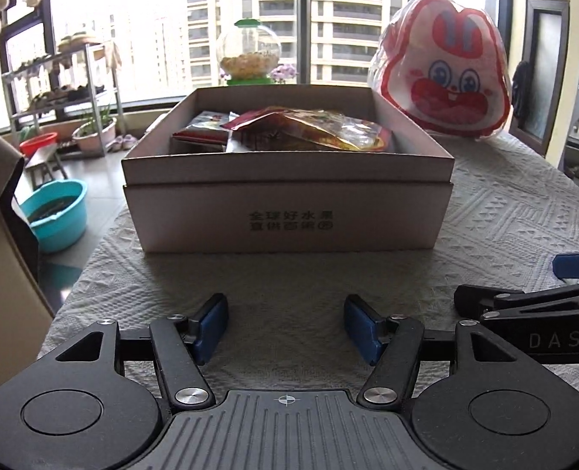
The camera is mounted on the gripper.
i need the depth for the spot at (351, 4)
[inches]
~62.0in.

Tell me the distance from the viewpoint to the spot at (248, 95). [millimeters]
~318mm.

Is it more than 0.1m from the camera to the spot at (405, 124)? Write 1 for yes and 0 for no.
1

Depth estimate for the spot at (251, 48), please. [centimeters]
~35.2cm.

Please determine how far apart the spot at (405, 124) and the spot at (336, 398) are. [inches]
~9.1in.

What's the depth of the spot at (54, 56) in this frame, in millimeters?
~1415mm.

